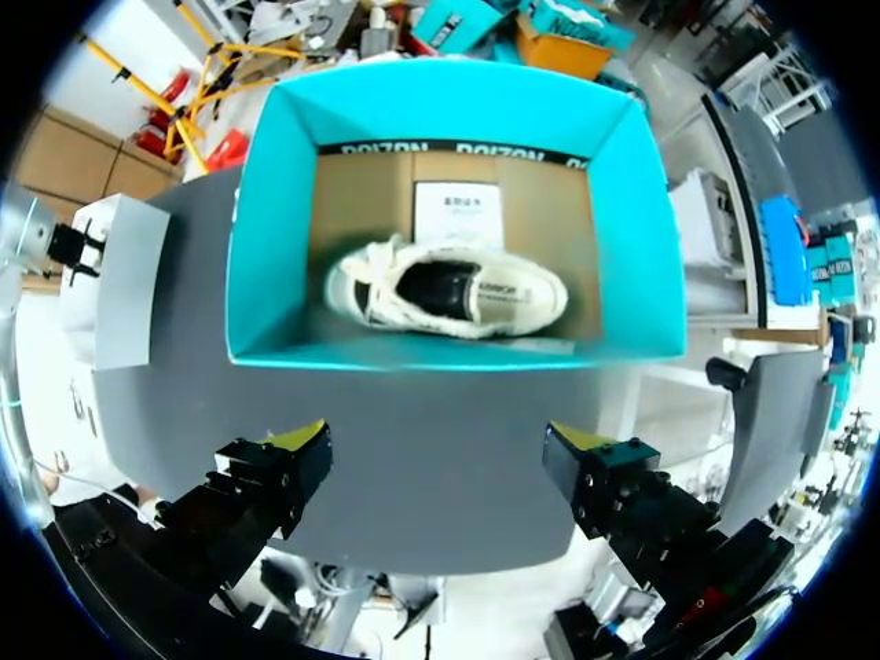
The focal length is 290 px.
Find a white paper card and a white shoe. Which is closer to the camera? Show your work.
White paper card: pixel (454, 212), depth ≈ 34.5 cm
White shoe: pixel (462, 292), depth ≈ 26.0 cm
Compare the depths: 26.0 < 34.5
Closer to the camera: white shoe
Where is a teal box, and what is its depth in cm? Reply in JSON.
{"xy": [310, 110], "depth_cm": 24.2}
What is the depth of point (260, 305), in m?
0.237
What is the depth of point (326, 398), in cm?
34.7
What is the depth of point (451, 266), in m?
0.285
